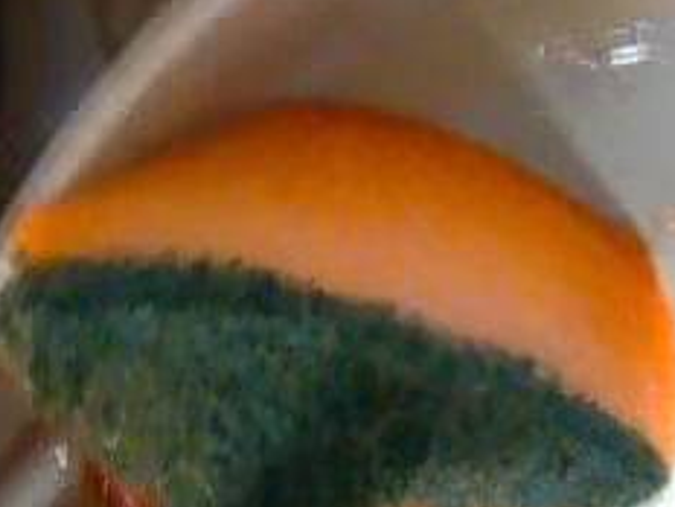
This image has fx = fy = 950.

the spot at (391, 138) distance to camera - 8.9cm
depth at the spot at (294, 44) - 8.6cm
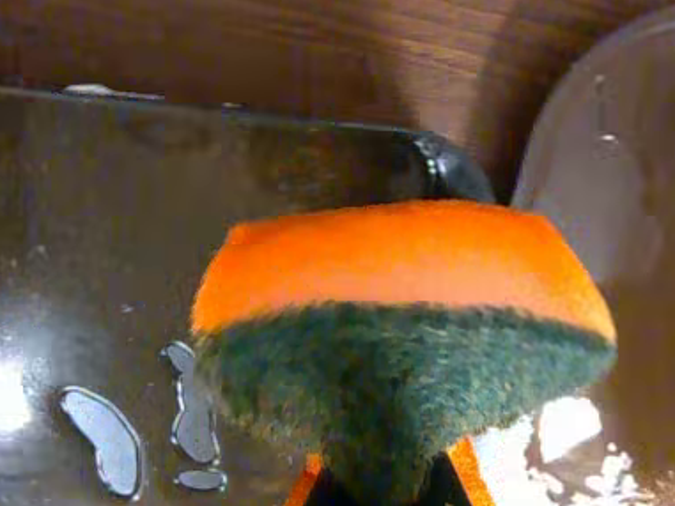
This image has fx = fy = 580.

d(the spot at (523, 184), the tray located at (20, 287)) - 16.3cm
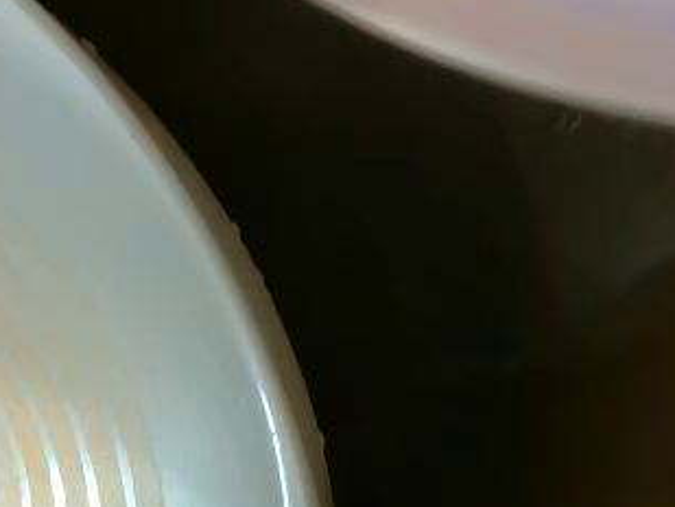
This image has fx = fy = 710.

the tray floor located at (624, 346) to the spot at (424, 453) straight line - 2.9cm
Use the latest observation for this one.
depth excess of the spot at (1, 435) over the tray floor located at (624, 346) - 4.1cm
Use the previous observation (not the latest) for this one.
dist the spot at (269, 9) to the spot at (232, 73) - 2.1cm
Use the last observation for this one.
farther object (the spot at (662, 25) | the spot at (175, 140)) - the spot at (175, 140)
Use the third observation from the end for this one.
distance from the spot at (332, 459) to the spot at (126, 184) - 3.1cm
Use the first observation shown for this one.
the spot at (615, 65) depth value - 8.8cm
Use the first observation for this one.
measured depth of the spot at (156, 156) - 8.9cm
